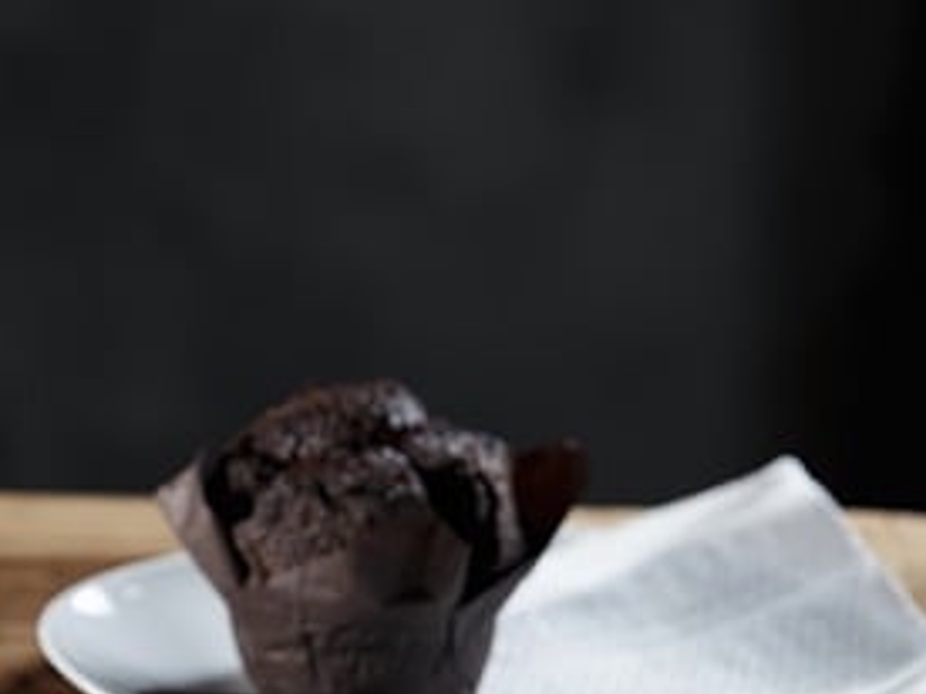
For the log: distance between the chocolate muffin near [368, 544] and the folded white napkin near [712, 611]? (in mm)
136 mm
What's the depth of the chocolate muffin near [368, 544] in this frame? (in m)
1.164 m
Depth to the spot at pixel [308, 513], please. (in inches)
46.3 in
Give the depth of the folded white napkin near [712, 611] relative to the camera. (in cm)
125.1 cm
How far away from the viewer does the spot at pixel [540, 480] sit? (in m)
1.193 m
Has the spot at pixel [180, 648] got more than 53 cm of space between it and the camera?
yes
